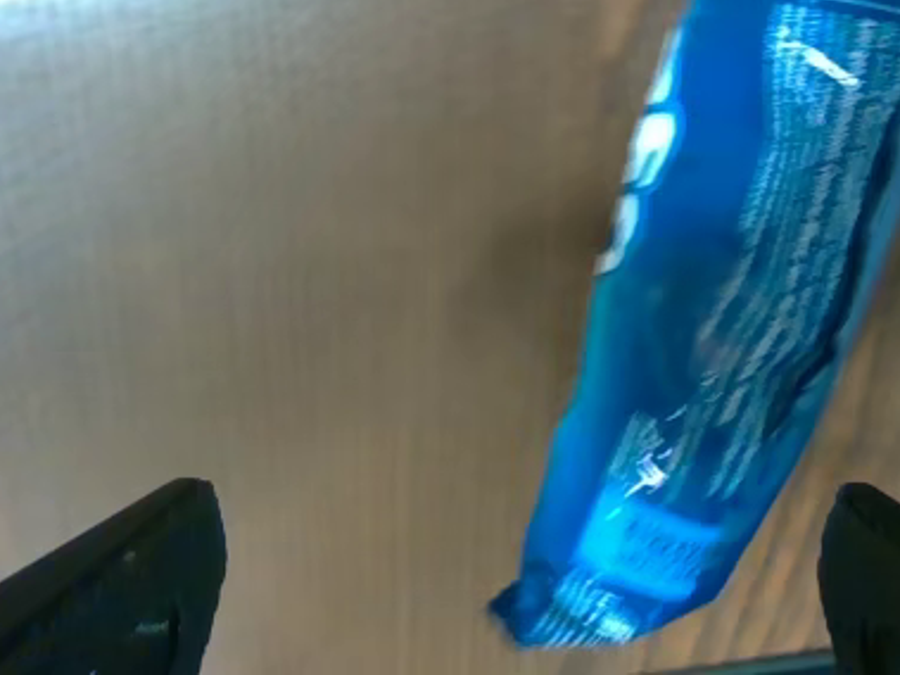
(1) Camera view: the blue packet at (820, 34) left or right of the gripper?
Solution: right
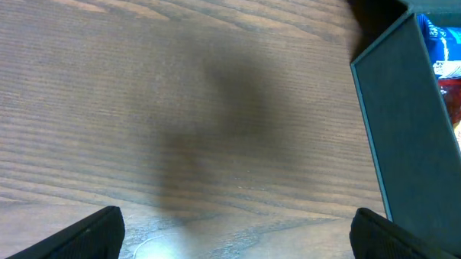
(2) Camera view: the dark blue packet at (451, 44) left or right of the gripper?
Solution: right
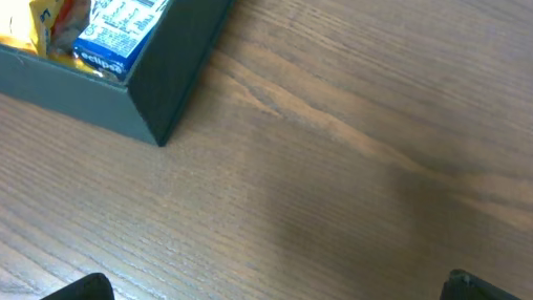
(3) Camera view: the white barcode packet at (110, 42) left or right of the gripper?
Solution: left
